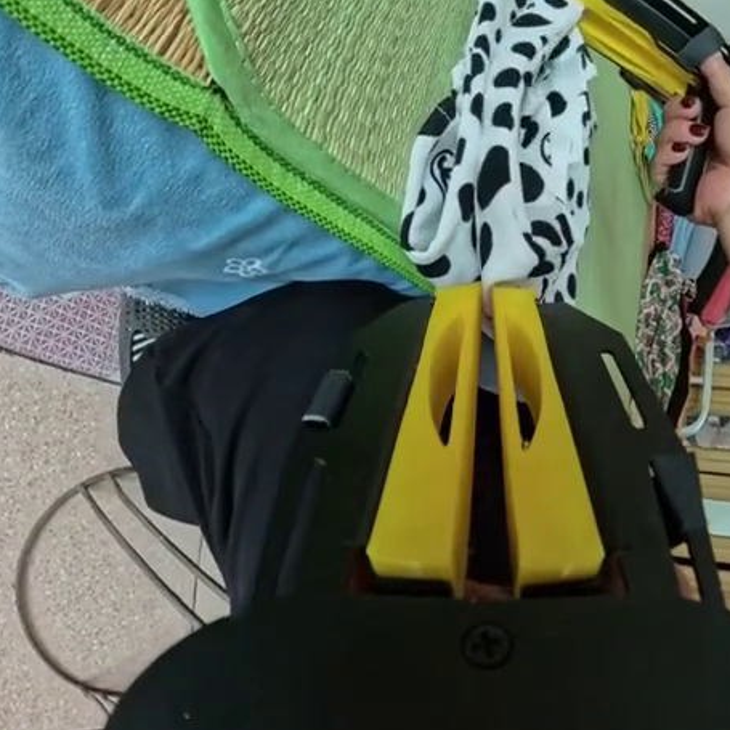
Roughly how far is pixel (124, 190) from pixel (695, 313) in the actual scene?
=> 1871 mm
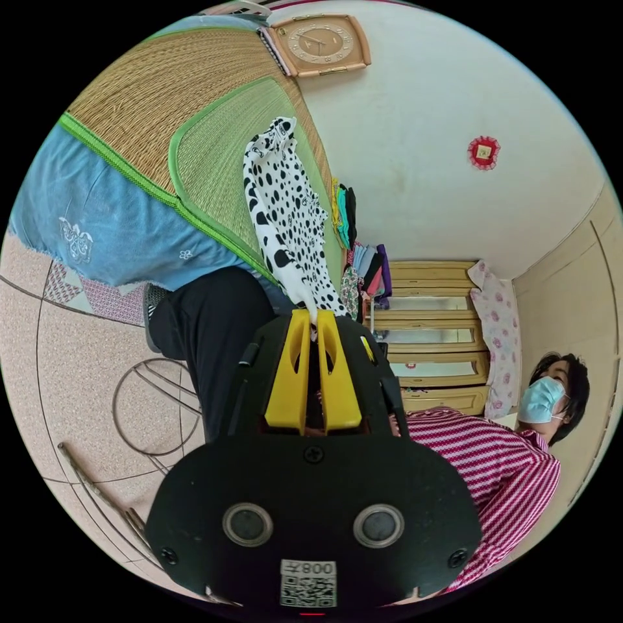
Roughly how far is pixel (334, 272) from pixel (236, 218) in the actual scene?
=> 1006 mm
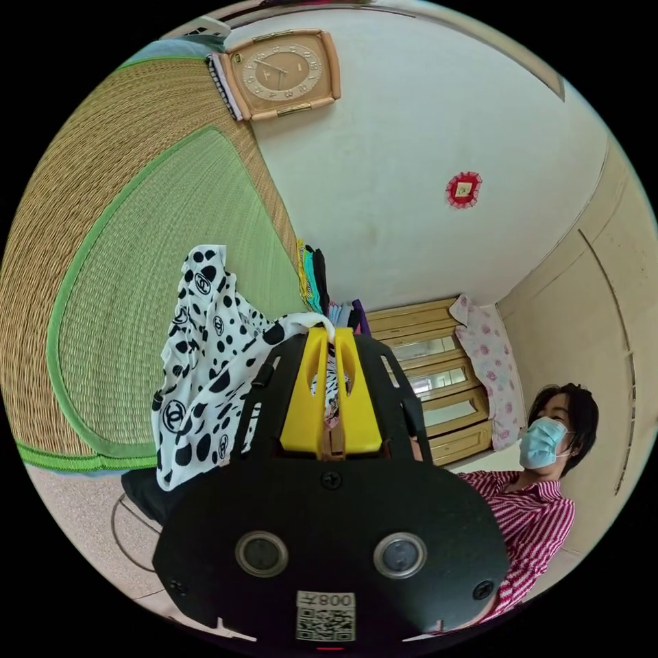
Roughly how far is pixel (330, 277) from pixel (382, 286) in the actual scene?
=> 621 mm
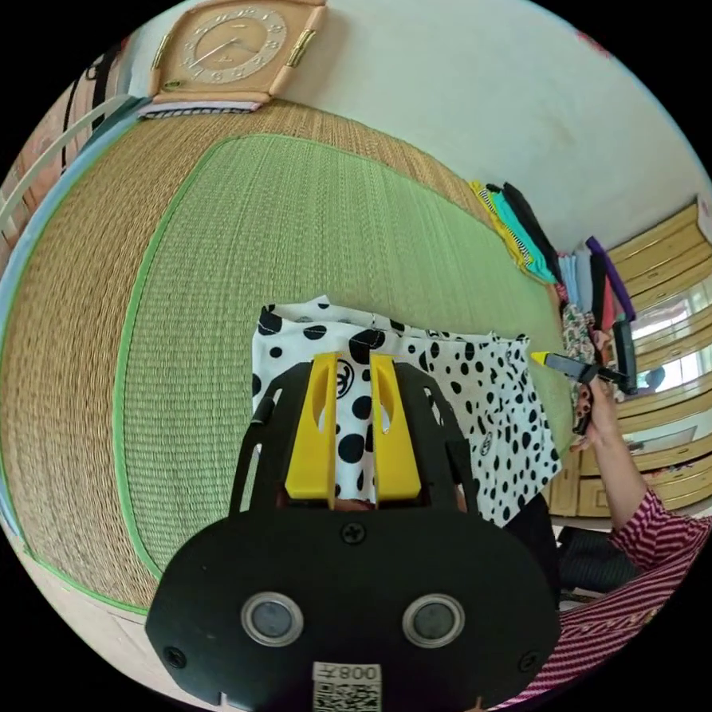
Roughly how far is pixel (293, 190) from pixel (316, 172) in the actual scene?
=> 93 mm
